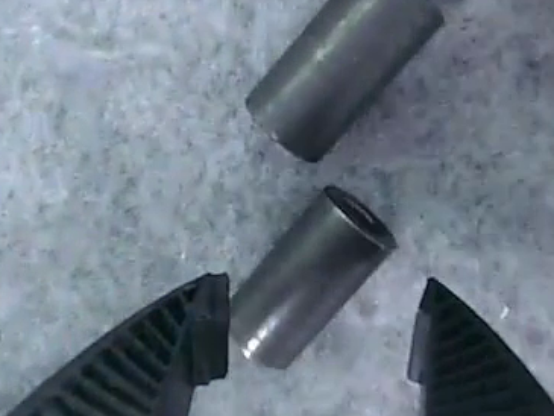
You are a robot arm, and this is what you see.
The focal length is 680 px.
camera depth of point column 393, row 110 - 0.132 metres.
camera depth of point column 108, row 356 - 0.106 metres.
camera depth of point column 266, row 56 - 0.131 metres.
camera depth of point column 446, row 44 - 0.128 metres.
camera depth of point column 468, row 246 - 0.140 metres.
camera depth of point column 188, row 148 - 0.138 metres.
